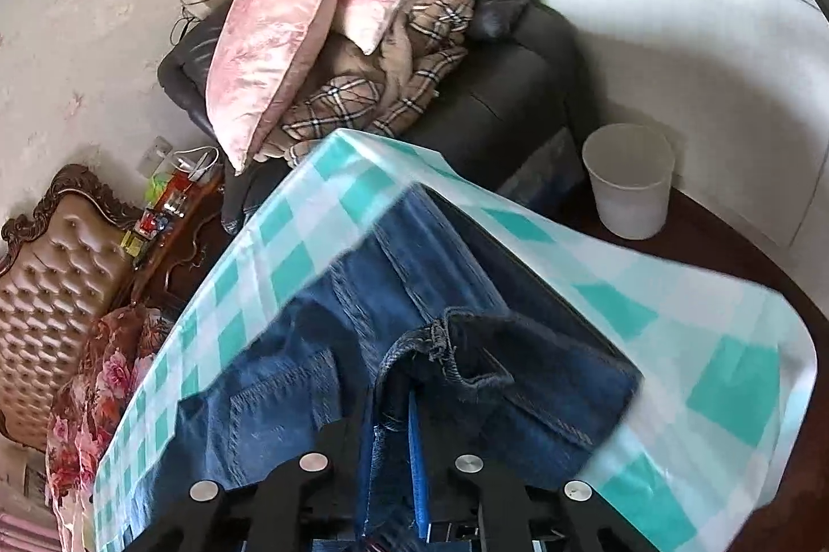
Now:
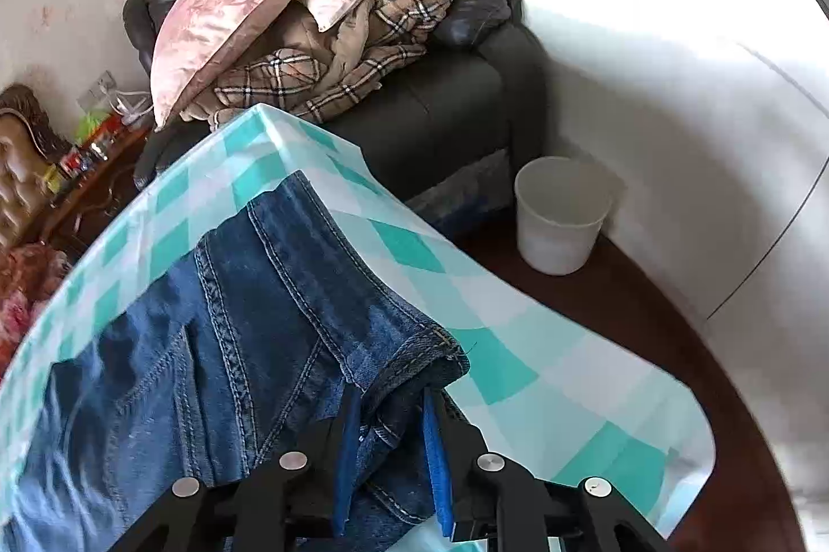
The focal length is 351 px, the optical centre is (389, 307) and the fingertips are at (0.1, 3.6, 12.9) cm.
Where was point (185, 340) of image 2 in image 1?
[327, 358]
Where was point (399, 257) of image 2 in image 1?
[517, 234]
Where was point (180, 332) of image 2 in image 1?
[320, 352]
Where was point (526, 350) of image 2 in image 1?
[641, 293]
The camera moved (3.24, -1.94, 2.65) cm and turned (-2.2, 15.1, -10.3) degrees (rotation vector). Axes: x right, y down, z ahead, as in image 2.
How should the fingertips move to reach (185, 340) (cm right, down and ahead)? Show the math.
Match in image 1: (327, 358)
Lens distortion: too large to triangulate
Estimated depth ≈ 19.4 cm
Right of the camera ≈ -13.0 cm
Down from the camera ≈ 2.1 cm
Offset = (right, down, depth) − fingertips = (-13.0, 2.1, 19.4) − (0.1, 3.6, 12.9) = (-13.1, -1.5, 6.5) cm
Would the fingertips close on that exact spot? no
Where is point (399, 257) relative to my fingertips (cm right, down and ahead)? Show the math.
Match in image 1: (517, 234)
Lens distortion: too large to triangulate
Estimated depth ≈ 24.6 cm
Right of the camera = (x − centre x) × depth ÷ focal length = (399 − 389) × 24.6 ÷ 351 = 0.7 cm
Down from the camera = (y − centre y) × depth ÷ focal length = (257 − 307) × 24.6 ÷ 351 = -3.5 cm
Offset = (right, down, depth) − fingertips = (0.7, -3.5, 24.6) − (0.1, 3.6, 12.9) = (0.6, -7.1, 11.7) cm
Would the fingertips close on that exact spot? no
